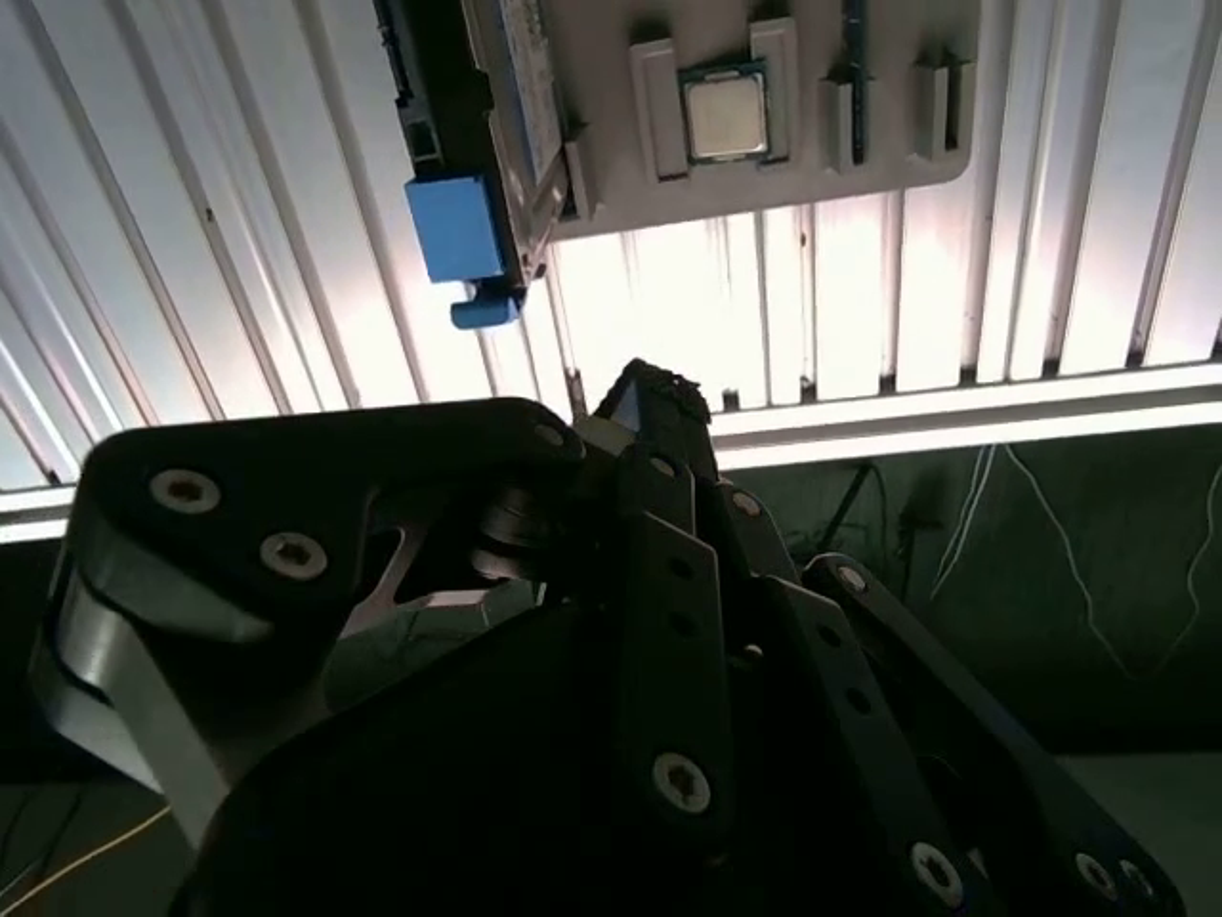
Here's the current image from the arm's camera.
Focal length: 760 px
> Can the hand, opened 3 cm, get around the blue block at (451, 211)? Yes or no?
yes
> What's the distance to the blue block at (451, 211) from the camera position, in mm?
roughly 193 mm
